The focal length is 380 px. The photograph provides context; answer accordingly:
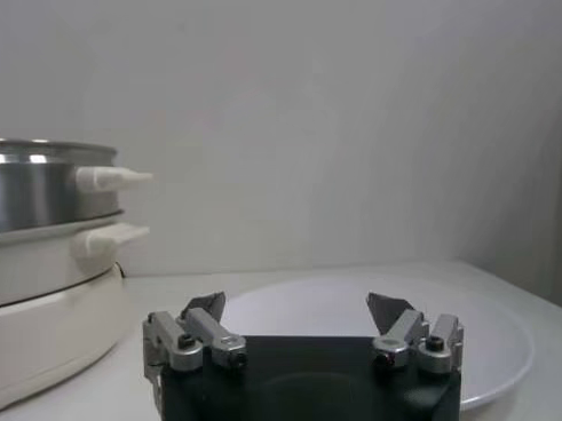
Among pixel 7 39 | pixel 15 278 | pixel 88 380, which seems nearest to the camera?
pixel 15 278

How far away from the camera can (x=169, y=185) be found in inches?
27.61

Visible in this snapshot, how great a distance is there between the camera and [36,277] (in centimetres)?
31.1

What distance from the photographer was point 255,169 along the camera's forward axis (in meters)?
0.701

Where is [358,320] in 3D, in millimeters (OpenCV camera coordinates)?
(95, 134, 454)

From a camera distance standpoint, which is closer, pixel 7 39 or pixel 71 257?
pixel 71 257

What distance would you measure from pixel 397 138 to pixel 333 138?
0.122 meters

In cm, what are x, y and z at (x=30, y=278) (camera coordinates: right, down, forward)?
(-20.8, 5.7, 30.8)

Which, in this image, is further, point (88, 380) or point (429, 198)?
point (429, 198)

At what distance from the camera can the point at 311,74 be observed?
2.252ft

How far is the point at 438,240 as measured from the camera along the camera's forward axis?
28.84 inches

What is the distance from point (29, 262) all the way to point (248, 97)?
47.9cm

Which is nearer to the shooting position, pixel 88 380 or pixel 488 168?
pixel 88 380

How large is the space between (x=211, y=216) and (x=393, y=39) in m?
0.468

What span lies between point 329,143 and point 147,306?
0.420 metres

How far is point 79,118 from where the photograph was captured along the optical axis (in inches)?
27.33

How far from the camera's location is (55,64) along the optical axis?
2.240ft

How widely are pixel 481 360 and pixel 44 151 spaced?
0.420 meters

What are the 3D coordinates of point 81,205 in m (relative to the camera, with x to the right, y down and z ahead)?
(-0.185, -0.005, 0.346)

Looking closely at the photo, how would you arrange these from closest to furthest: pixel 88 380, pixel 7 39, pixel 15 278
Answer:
1. pixel 15 278
2. pixel 88 380
3. pixel 7 39

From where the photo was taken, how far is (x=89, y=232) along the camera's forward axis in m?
0.343

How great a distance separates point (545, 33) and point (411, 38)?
251mm

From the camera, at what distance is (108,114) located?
0.692m
